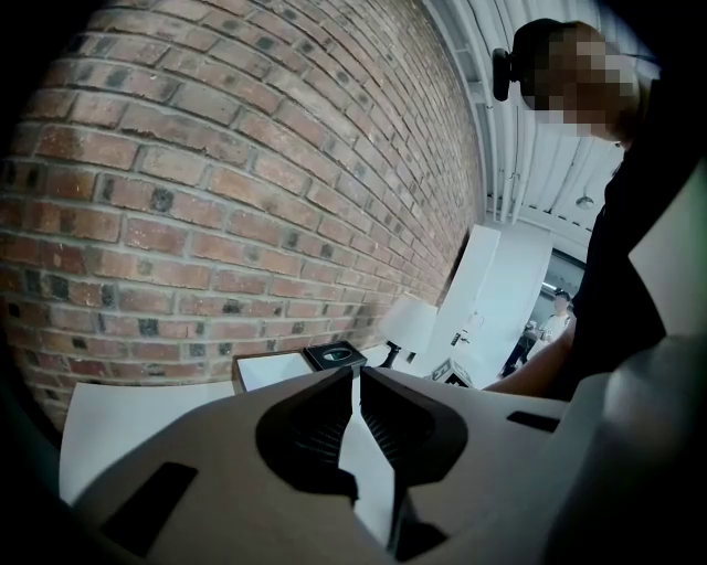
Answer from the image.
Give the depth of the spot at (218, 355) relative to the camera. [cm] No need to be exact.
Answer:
32 cm
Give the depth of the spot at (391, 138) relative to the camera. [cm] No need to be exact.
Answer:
42 cm
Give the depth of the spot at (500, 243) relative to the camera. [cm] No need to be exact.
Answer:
194 cm
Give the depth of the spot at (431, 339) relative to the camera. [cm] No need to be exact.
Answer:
151 cm
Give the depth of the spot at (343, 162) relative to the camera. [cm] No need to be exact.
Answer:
36 cm
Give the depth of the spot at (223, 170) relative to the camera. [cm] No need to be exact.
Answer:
21 cm
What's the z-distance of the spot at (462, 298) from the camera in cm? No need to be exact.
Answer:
139 cm
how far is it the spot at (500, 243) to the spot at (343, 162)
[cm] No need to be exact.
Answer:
272 cm
